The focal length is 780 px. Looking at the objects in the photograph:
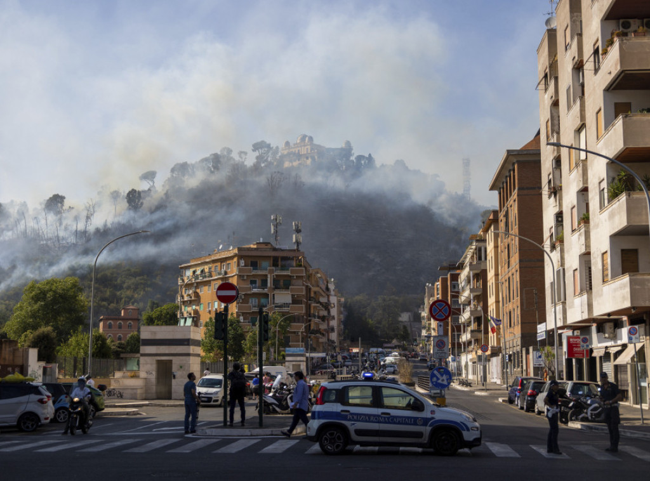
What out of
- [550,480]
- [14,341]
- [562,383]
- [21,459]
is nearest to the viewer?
[550,480]

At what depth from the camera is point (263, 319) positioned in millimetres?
23375

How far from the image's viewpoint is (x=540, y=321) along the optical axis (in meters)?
65.2

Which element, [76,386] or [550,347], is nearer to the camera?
[76,386]

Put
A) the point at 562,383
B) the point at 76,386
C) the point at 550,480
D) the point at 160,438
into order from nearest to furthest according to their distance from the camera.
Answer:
the point at 550,480 → the point at 160,438 → the point at 76,386 → the point at 562,383

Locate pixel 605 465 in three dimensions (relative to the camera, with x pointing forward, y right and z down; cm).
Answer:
(1427, 515, 413)

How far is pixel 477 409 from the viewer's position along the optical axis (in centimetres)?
3553

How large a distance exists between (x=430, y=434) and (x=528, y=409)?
68.1 ft

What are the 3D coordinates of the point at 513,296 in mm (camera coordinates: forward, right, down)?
(70000, 16931, 5054)

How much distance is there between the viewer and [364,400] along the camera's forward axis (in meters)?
15.8

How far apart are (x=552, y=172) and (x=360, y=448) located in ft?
109

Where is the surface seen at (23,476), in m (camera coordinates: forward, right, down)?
(12.04, -4.67, 3.66)

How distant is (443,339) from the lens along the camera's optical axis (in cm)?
2298

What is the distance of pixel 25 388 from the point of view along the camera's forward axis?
79.2 feet

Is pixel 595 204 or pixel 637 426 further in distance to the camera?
pixel 595 204

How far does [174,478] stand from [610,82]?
28.3 meters

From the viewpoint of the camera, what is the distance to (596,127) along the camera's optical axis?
36.2 metres

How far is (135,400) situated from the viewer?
4231 cm

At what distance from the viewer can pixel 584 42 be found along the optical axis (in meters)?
38.8

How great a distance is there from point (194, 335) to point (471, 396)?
61.4 ft

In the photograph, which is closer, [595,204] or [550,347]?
[595,204]

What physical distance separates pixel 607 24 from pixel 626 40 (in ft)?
11.2

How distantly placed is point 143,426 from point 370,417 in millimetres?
12368
